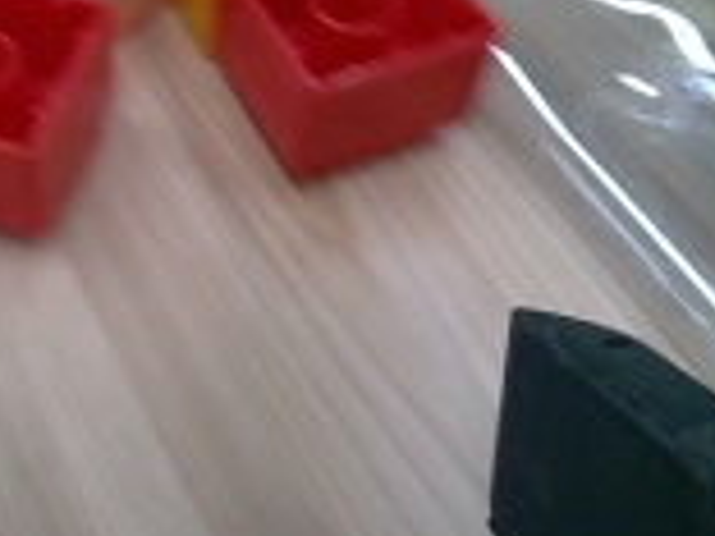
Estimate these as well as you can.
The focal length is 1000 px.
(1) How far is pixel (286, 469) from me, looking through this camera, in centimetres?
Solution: About 13.2 cm.
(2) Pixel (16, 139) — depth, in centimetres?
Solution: About 13.8 cm.
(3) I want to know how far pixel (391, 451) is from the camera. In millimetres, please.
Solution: About 137 mm.
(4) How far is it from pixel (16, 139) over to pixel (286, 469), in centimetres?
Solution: About 6.0 cm.
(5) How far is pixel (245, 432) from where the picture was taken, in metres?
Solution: About 0.134 m.
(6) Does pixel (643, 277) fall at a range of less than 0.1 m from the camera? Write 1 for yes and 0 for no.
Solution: 0
